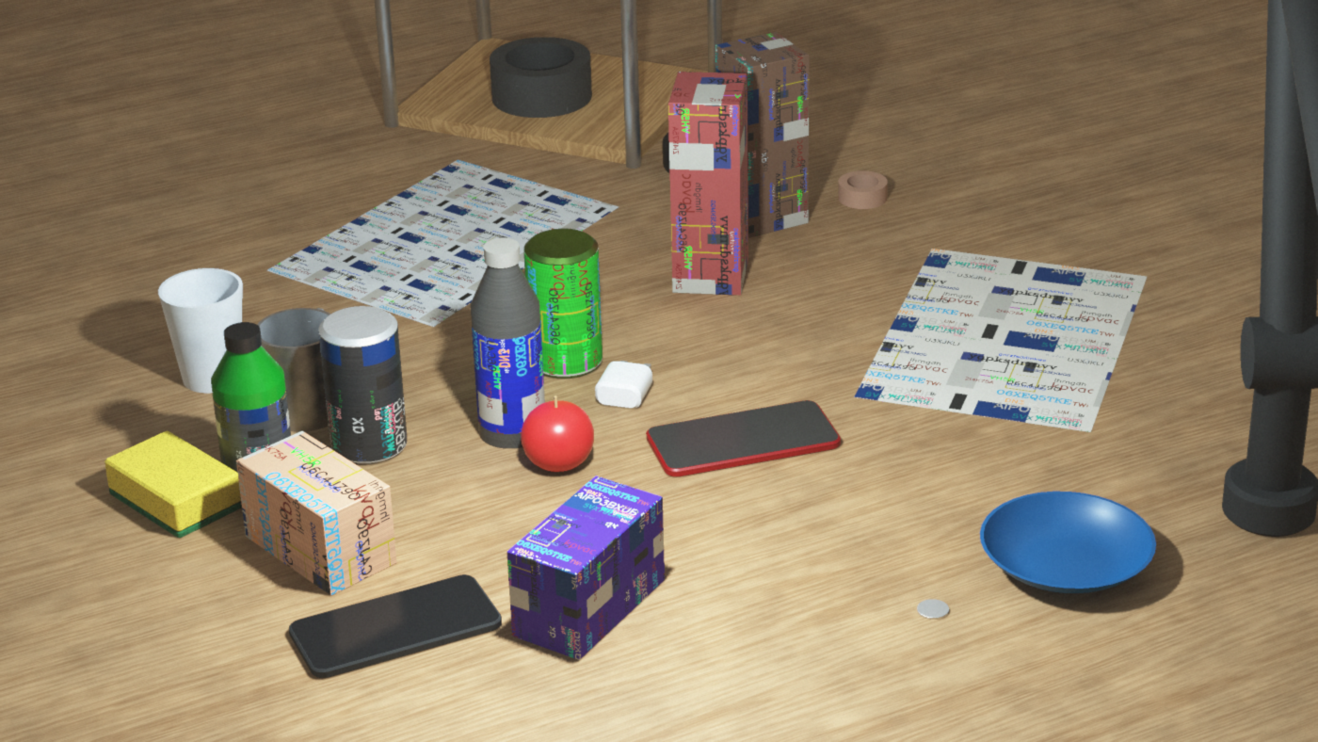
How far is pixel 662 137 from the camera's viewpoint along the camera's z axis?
2733mm

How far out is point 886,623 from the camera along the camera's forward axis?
1955 millimetres

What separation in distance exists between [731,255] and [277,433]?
50.6 cm

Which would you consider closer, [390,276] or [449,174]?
[390,276]

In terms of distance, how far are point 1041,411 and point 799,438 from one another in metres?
0.22

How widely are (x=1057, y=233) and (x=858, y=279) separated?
221 millimetres

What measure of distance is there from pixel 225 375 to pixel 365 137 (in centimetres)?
71.3

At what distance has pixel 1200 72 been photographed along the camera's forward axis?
2.85m

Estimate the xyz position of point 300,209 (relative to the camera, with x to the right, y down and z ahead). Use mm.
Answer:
(-366, -165, 2601)

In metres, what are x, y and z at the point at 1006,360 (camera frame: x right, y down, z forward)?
(0.314, -0.010, 2.301)

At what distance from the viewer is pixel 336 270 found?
97.72 inches

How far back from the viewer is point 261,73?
2.91m

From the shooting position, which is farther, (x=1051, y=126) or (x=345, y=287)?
(x=1051, y=126)

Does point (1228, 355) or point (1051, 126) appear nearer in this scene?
point (1228, 355)

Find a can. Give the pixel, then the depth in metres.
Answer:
(567, 299), 2.246 metres

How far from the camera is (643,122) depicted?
2.73 m

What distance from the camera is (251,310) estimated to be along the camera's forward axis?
7.929 ft

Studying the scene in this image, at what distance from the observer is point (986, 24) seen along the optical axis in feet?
9.79
